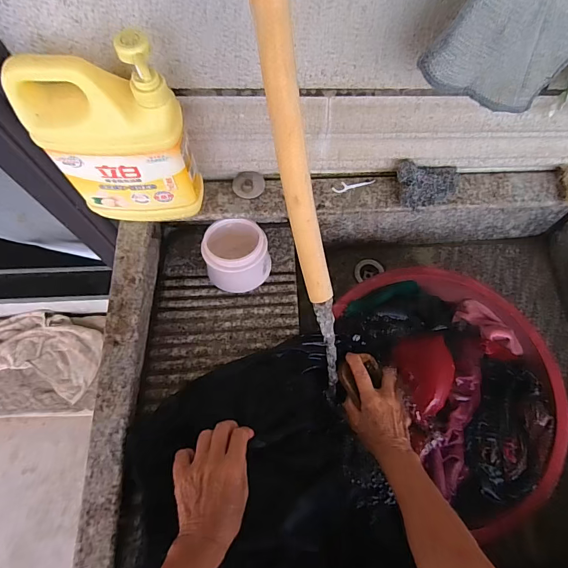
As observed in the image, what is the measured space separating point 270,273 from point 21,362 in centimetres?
90.0

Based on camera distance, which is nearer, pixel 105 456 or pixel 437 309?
pixel 105 456

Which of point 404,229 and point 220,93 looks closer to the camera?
point 220,93

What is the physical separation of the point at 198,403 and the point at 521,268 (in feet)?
2.157

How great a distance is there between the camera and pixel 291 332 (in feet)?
1.859

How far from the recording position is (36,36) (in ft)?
1.255

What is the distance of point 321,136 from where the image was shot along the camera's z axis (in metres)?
0.488

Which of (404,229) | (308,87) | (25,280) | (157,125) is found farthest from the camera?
(25,280)

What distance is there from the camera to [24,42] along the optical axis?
0.389 metres

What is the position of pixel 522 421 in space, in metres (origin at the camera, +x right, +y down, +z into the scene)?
(0.339, 0.195, 0.511)

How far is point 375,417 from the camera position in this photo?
0.493 m

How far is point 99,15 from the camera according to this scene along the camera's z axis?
1.194 ft

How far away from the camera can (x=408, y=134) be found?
1.591 ft

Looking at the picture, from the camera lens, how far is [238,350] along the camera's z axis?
55.4 cm

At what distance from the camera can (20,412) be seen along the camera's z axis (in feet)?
3.541

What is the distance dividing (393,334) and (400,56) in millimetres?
363

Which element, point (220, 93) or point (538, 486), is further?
point (538, 486)

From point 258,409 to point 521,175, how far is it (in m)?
0.529

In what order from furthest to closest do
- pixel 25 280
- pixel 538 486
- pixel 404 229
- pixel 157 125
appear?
pixel 25 280
pixel 404 229
pixel 538 486
pixel 157 125

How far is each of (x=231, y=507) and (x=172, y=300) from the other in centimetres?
31.3

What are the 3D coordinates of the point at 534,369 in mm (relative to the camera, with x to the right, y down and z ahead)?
(377, 128, 540)

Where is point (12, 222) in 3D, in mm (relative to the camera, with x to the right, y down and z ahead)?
(-761, -174, 1128)
